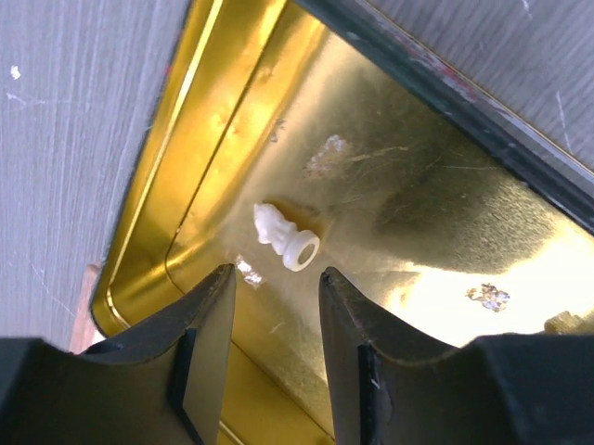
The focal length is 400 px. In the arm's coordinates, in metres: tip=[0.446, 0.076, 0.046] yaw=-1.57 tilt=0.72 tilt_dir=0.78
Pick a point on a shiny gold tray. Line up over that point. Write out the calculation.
Shiny gold tray: at (291, 130)
Where the gripper would land: (299, 256)
Gap right in the picture ≈ -0.009 m
Gap up in the picture ≈ 0.049 m
Picture right, in the arm's axes = (cos(yaw), sin(yaw)) = (cos(-1.57), sin(-1.57)) = (0.001, -1.000)
Picture up, in the arm's axes = (-sin(yaw), cos(yaw)) = (1.000, 0.001)
Move = gap right × picture right + gap up × picture up = -0.009 × (0.001, -1.000) + 0.049 × (1.000, 0.001) = (0.049, 0.009) m
Goal = tip + move = (0.446, 0.076) + (0.049, 0.009) = (0.495, 0.085) m
Distance to move = √(0.049² + 0.009²) = 0.050 m
Lined up to begin with (within 0.02 m)? 0.050 ≥ 0.02, so no
